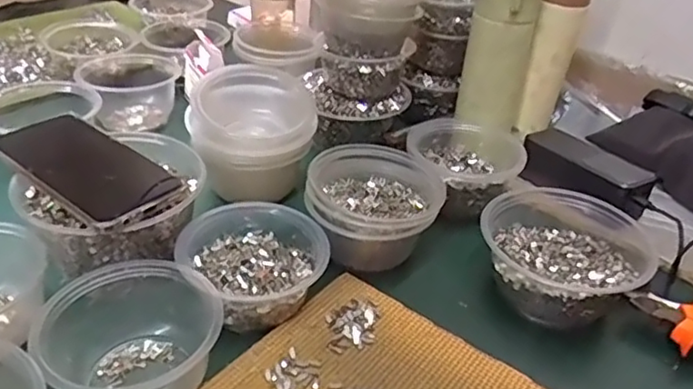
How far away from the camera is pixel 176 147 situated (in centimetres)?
53.0

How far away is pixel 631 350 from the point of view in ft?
1.585

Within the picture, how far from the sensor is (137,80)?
0.779m

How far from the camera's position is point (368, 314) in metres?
0.472

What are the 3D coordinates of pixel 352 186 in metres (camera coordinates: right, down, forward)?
(0.005, -0.007, 0.552)

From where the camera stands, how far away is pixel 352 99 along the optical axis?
667mm

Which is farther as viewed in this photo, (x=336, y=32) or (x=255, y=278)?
(x=336, y=32)

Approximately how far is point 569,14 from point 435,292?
1.061ft

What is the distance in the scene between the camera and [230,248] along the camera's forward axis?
0.493 metres

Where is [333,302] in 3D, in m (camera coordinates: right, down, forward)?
(-0.011, 0.087, 0.484)

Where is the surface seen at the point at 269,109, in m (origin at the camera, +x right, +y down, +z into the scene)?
(-0.079, -0.087, 0.618)

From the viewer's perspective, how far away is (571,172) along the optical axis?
2.003 feet

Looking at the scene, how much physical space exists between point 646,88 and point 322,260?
1.605ft

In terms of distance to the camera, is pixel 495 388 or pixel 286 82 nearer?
pixel 495 388

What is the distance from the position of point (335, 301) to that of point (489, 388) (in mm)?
136

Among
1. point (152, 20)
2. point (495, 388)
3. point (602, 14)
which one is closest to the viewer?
point (495, 388)

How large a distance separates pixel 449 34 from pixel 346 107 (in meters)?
0.152

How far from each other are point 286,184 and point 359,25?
7.15 inches

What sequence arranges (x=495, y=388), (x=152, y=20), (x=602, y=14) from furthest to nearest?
1. (x=152, y=20)
2. (x=602, y=14)
3. (x=495, y=388)

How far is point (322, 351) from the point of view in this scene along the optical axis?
0.441m

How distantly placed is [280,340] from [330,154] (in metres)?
0.176

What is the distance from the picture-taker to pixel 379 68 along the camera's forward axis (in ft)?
2.118

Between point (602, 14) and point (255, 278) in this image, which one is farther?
point (602, 14)
